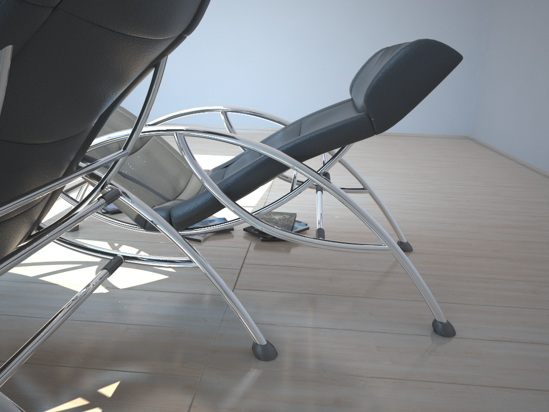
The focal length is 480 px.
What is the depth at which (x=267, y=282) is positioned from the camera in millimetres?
1967

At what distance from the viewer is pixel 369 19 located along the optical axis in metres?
5.85

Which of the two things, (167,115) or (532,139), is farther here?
(532,139)

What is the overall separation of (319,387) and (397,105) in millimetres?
860

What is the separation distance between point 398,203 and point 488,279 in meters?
1.17

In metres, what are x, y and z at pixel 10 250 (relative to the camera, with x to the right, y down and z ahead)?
(-0.63, 0.11, 1.13)

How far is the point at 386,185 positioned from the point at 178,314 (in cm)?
233

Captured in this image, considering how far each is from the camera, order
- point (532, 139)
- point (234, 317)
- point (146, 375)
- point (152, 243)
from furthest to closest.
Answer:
1. point (532, 139)
2. point (152, 243)
3. point (234, 317)
4. point (146, 375)

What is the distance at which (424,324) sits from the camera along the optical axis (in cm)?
168

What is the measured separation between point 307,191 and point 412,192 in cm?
76

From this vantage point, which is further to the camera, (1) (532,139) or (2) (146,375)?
(1) (532,139)

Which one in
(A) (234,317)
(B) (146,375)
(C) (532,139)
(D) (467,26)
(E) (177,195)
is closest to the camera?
(B) (146,375)

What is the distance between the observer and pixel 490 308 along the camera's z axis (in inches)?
71.2

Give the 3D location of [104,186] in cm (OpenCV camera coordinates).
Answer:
(-46, -5, 129)

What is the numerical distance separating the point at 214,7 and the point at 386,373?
18.2ft

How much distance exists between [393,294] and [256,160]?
31.5 inches

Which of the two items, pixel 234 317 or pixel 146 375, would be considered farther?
pixel 234 317

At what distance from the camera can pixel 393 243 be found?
1552 millimetres

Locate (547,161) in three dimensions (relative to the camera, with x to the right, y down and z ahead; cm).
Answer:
(235, -38, 410)

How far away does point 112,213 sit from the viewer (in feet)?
9.11

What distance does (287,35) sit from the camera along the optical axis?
19.6ft

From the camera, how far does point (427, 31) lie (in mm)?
5834

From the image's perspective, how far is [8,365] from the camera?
898 millimetres
